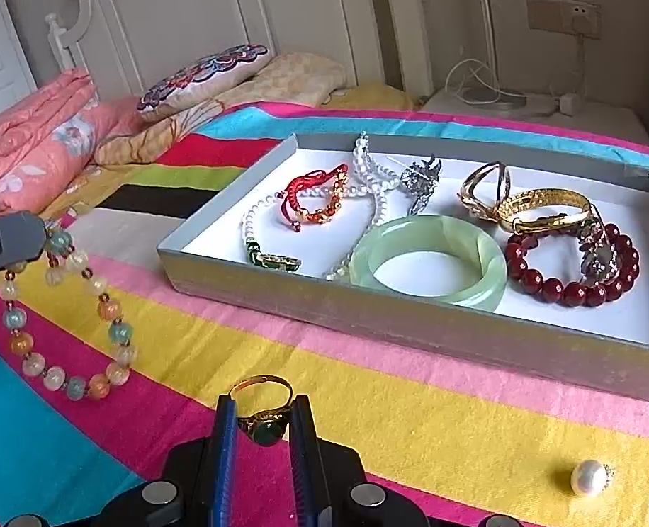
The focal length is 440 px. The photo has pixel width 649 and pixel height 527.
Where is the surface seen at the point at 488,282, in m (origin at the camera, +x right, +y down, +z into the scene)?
(0.073, 0.007, 0.183)

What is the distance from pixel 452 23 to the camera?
91.6 centimetres

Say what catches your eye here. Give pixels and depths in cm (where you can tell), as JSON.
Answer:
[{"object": "green stone", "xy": [264, 428], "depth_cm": 11.6}, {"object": "red bead bracelet", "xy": [571, 270]}, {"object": "grey jewelry tray", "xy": [436, 326], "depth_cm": 17.0}, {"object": "loose pearl", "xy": [589, 479], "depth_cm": 11.3}, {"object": "jade bangle", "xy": [429, 261]}]

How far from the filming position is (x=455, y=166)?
11.62 inches

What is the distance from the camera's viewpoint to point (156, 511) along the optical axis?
0.063m

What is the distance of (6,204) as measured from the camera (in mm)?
804

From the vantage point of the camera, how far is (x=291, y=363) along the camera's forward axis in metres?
0.190

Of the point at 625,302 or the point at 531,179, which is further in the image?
the point at 531,179

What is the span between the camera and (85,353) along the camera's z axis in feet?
0.709

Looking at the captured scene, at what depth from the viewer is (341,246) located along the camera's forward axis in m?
0.253

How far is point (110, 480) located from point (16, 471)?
60mm

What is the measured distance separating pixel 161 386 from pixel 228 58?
961 mm

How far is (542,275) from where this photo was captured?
0.194 m

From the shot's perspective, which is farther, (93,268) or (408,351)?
(93,268)

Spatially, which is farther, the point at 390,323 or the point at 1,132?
the point at 1,132

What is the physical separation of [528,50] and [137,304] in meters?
1.016

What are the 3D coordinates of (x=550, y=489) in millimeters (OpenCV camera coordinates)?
(82, 75, 123)

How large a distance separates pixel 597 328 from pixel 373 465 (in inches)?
4.77
